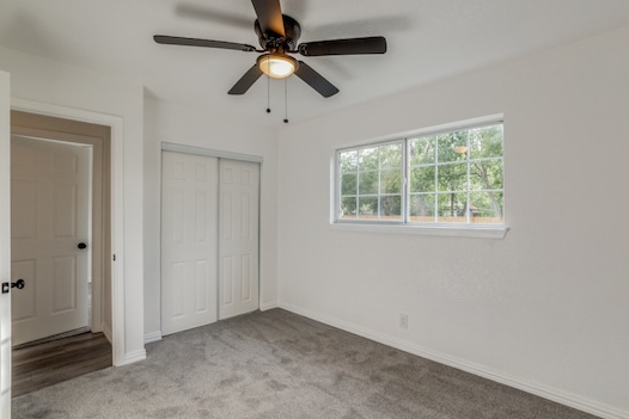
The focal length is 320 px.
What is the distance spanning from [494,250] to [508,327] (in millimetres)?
579

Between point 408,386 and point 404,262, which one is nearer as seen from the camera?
point 408,386

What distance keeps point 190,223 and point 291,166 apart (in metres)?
1.37

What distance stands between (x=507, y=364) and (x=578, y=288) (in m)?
0.77

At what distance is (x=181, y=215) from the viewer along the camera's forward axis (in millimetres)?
3591

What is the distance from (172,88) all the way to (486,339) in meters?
3.43

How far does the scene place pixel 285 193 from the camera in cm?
427

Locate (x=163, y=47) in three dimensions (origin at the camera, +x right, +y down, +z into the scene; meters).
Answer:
(-1.02, -1.11, 2.29)

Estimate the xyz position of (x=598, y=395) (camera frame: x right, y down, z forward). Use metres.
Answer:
(1.81, 1.19, 1.92)

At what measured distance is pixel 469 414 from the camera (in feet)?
6.55

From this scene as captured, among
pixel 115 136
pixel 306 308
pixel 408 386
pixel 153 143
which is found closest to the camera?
pixel 408 386

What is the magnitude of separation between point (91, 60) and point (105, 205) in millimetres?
1432

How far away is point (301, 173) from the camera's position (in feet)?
13.2

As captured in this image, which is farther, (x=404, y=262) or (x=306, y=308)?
(x=306, y=308)

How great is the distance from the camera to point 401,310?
2.99 meters

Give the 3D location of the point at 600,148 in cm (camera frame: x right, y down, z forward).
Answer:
(182, -39, 191)

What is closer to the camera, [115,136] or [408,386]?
[408,386]

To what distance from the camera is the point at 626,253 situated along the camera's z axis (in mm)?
1823

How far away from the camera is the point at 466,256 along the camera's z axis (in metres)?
2.53

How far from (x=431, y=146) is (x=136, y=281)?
9.45 ft

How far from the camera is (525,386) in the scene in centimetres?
221

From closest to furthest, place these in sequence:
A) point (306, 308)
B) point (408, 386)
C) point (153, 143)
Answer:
point (408, 386)
point (153, 143)
point (306, 308)

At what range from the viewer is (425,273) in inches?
111
